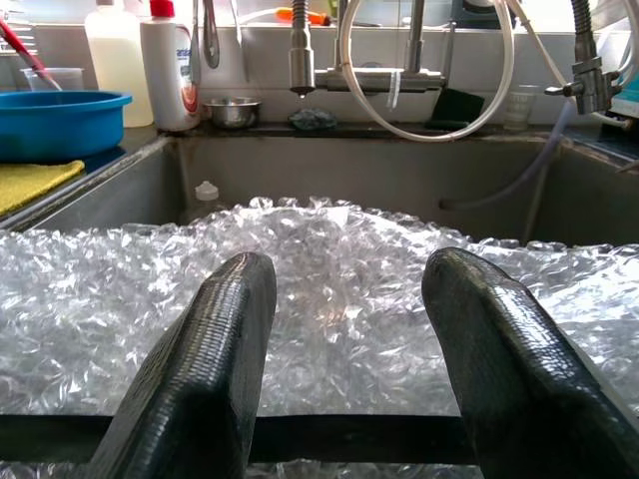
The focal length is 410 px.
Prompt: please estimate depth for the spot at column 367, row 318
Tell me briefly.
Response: The distance between the lens and the spot at column 367, row 318 is 5.0 inches.

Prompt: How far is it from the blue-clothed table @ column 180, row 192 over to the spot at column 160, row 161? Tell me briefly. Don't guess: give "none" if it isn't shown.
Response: none

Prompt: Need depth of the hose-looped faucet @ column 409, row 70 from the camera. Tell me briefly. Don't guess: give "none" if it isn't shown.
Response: Looking through the camera, the hose-looped faucet @ column 409, row 70 is about 21.2 inches away.

